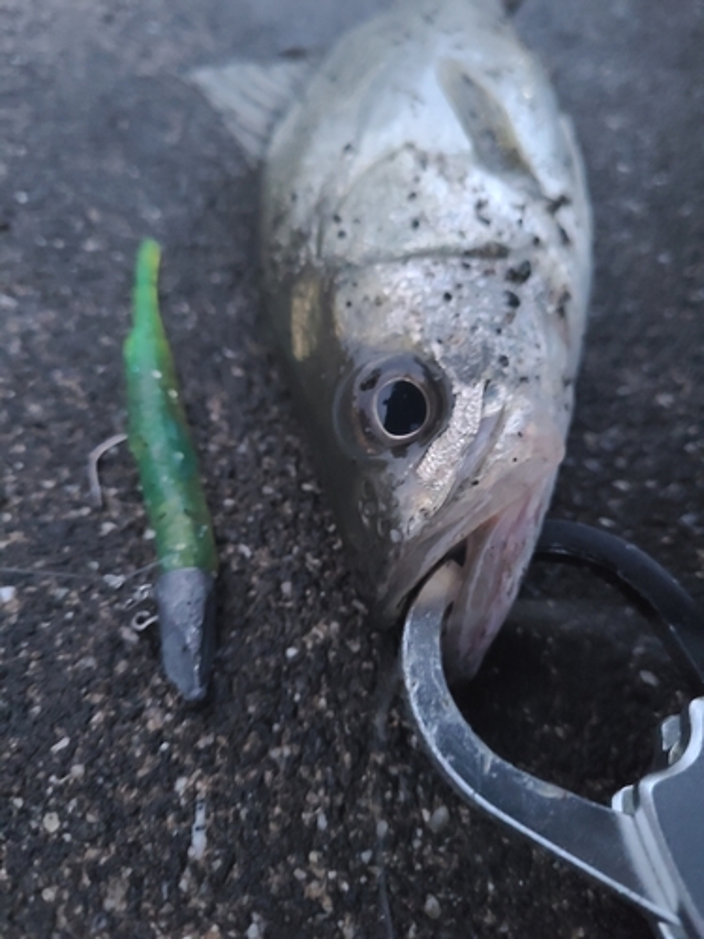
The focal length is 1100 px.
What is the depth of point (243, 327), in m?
0.285
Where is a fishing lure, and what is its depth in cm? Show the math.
Location: (169, 491)
Edges: (139, 246), (199, 697)
Span in the image = sqrt((199 - 139)**2 + (697 - 246)**2) = 455 px
Physical span ~ 10.0 cm
Depth = focal length * physical span / span in the image = 1100 * 10.0 / 455 = 24.2 cm
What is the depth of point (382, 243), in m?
0.253
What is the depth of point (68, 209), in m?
0.305
